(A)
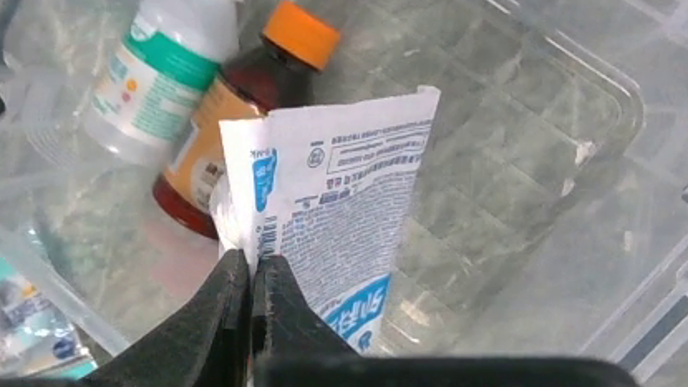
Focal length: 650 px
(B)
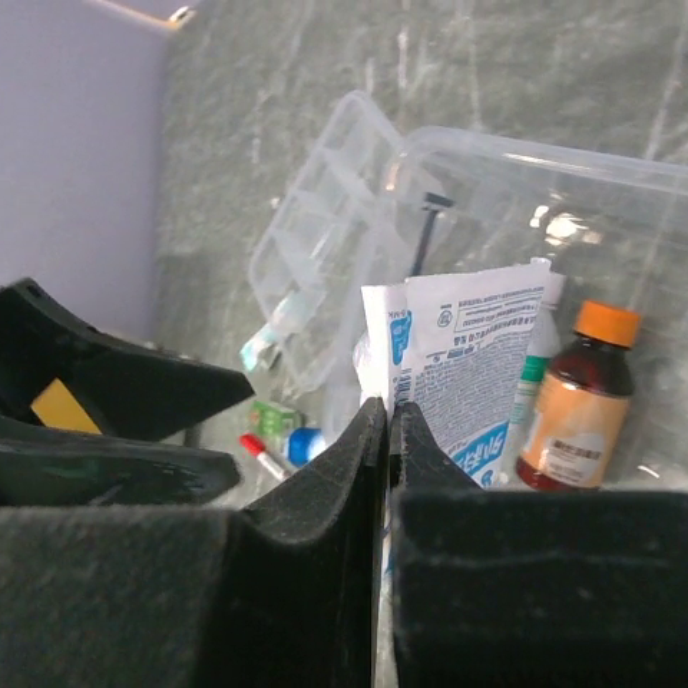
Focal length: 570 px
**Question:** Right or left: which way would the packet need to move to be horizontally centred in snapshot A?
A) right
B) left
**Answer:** A

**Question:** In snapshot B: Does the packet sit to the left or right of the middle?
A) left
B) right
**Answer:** B

